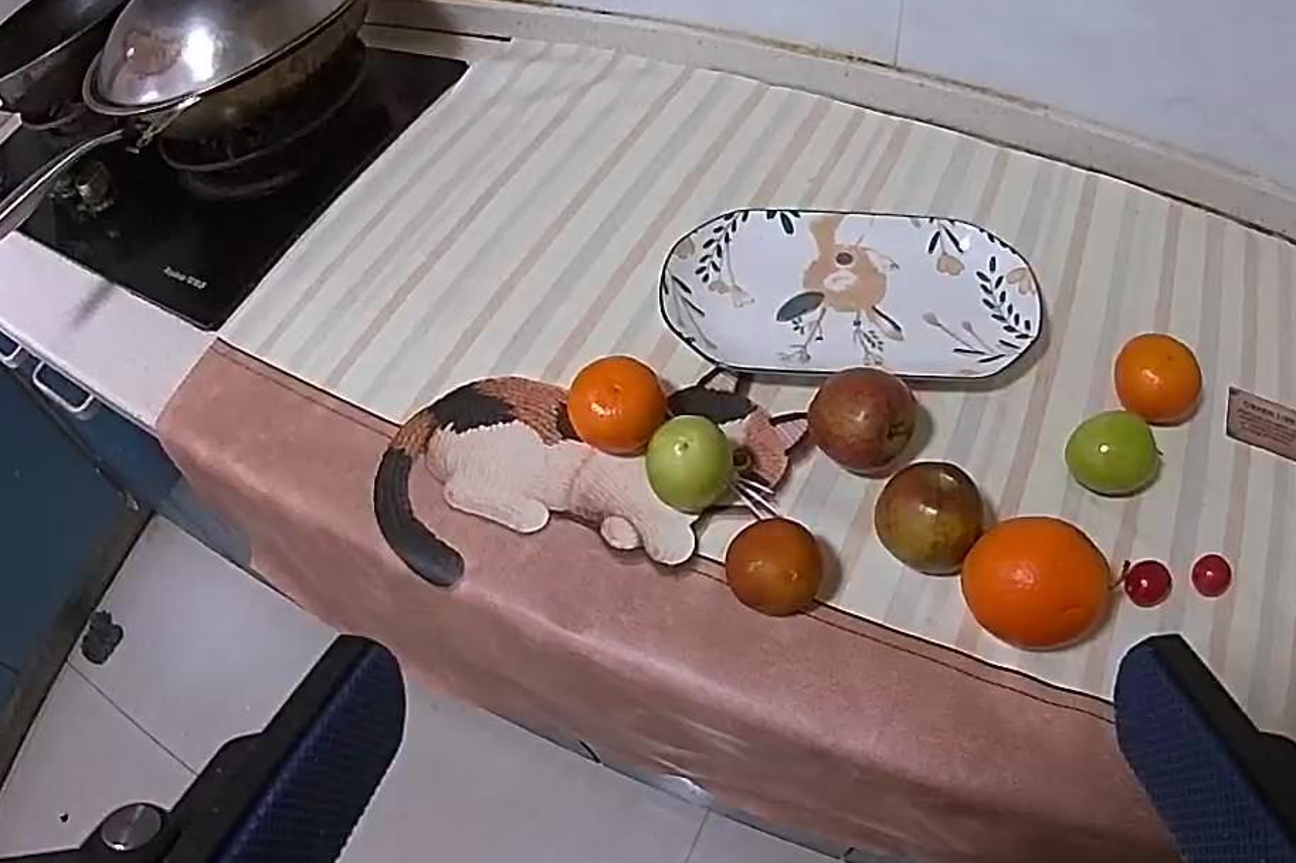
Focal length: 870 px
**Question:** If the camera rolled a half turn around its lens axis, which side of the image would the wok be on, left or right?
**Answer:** right

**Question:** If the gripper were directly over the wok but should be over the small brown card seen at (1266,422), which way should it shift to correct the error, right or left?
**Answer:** right

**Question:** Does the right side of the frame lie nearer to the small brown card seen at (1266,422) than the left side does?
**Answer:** yes

